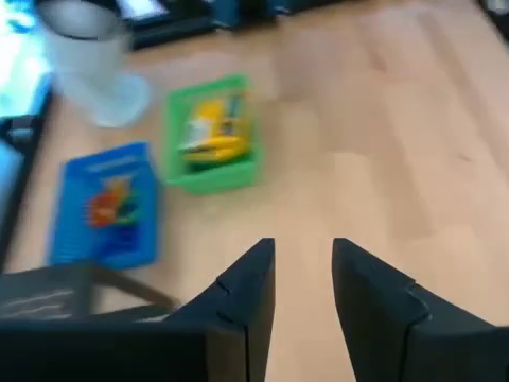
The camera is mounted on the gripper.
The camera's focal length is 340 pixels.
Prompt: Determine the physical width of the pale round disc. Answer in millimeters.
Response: 47 mm.

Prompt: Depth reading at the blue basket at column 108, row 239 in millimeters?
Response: 415 mm.

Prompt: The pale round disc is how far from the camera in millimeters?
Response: 539 mm.

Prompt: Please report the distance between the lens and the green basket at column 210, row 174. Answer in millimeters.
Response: 390 mm.

